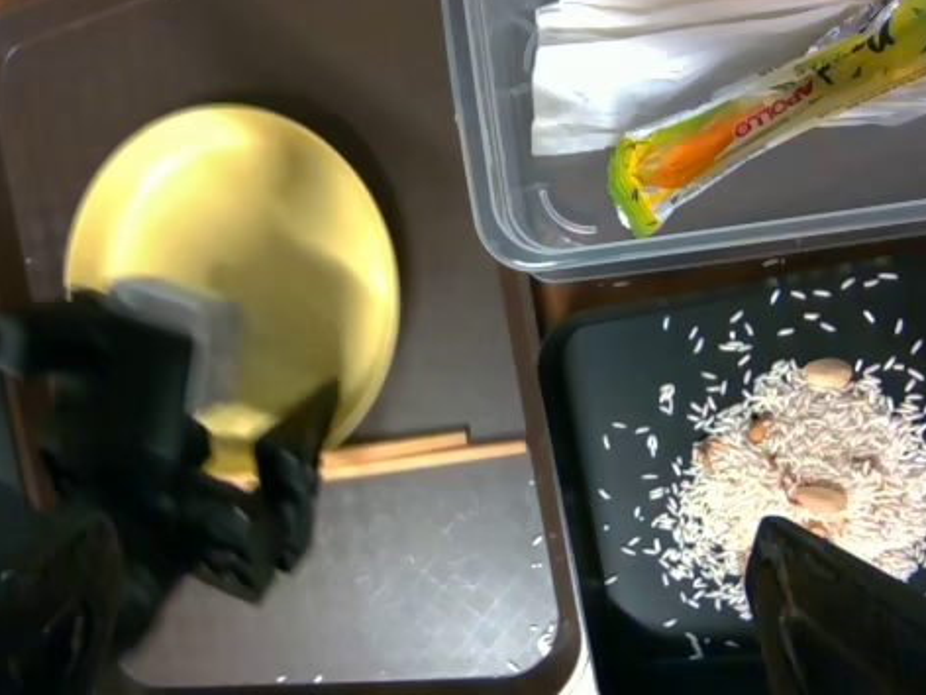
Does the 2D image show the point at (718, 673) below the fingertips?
Yep.
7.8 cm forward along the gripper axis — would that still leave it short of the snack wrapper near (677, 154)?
Yep.
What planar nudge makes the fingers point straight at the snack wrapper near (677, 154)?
Right: 10.1 cm and up: 3.3 cm.
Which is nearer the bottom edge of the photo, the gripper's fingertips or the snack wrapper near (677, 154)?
The gripper's fingertips.
